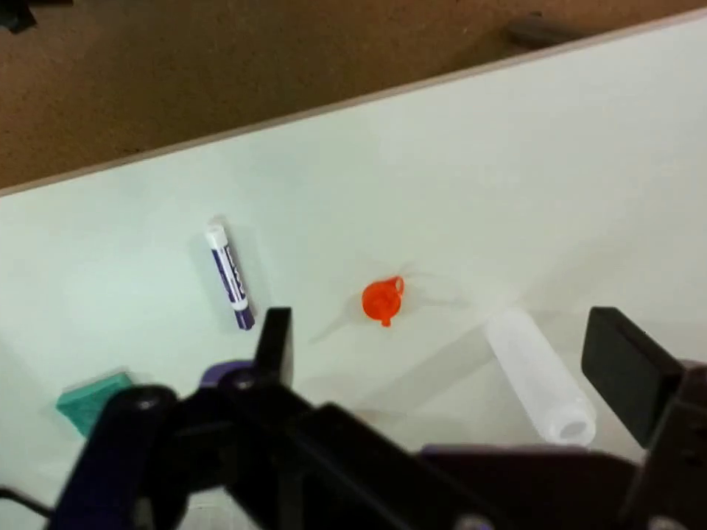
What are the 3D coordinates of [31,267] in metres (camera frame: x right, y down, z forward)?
(-0.323, 0.003, 0.530)

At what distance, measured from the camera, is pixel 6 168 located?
1338 millimetres

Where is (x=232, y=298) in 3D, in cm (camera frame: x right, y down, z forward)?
(-12.3, 3.4, 54.5)

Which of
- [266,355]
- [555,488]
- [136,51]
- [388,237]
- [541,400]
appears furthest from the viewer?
[136,51]

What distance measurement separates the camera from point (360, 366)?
0.623m

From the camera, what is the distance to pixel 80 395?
0.589 m

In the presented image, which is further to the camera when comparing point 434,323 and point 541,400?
point 434,323

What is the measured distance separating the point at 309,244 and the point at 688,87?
0.382 metres

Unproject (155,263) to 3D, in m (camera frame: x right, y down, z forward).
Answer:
(-0.200, -0.002, 0.540)

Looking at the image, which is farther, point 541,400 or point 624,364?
point 541,400

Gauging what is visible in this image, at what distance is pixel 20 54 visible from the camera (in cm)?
124.0

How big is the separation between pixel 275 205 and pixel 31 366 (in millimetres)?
332

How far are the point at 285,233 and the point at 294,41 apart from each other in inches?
35.05

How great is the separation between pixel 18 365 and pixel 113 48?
3.049 feet

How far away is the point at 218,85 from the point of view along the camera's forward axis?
4.254 ft

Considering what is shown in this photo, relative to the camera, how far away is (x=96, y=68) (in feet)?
4.136

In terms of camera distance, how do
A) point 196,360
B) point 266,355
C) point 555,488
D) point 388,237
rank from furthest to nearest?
point 196,360
point 388,237
point 266,355
point 555,488

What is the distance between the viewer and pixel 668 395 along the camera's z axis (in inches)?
4.88

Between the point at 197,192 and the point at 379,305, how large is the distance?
8.55 inches

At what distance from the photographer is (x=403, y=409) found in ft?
2.169

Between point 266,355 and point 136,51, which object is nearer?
point 266,355

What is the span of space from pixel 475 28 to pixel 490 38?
0.046 m

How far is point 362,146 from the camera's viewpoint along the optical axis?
507 millimetres
